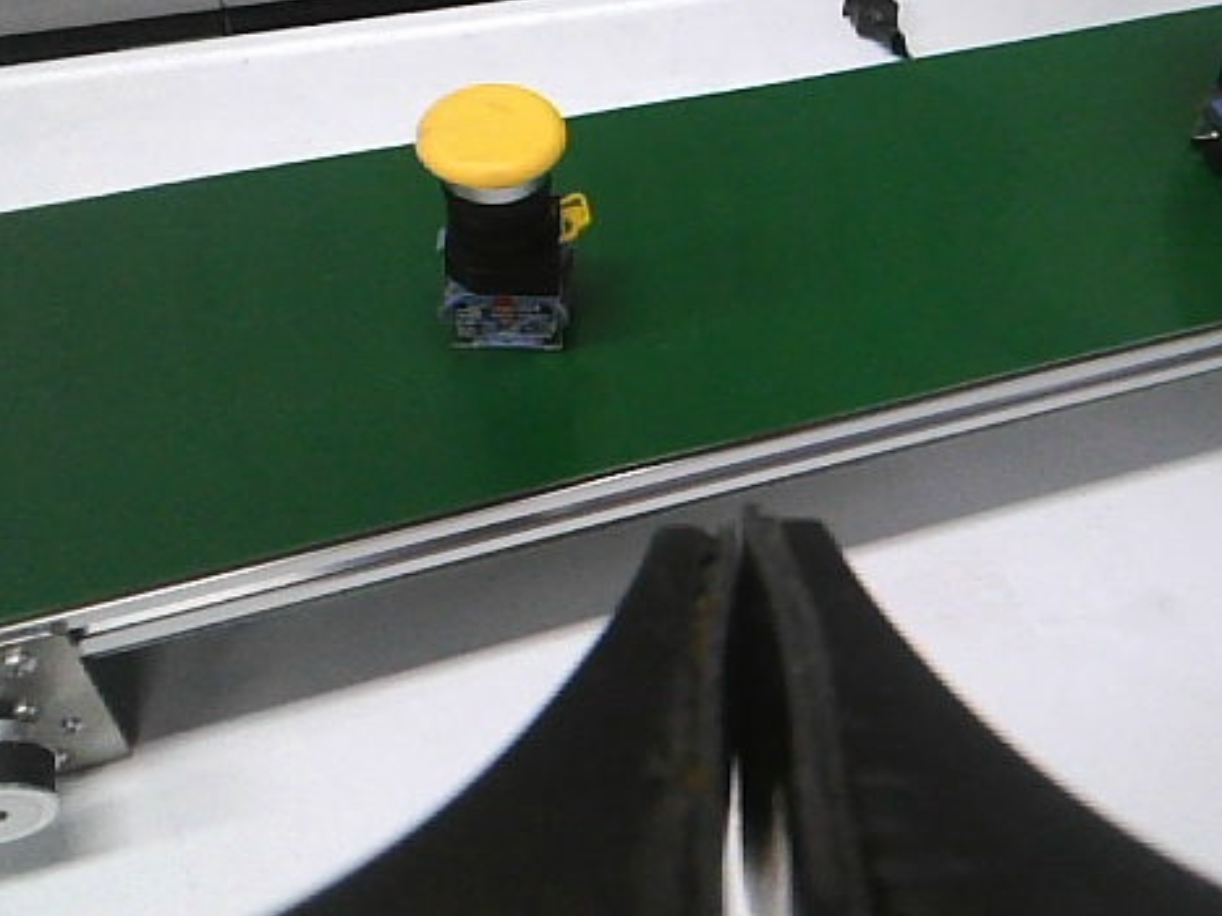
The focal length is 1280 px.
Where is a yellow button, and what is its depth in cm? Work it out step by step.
Position in the image: (488, 134)
Edges: (417, 136), (566, 136)
Apparent span = 566 - 417 = 149 px
Real span ≈ 3.6 cm
Distance = focal length * real span / apparent span = 1280 * 3.6 / 149 = 30.9 cm
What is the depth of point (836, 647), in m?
0.093
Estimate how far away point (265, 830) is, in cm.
34.5
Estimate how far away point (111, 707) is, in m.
0.342
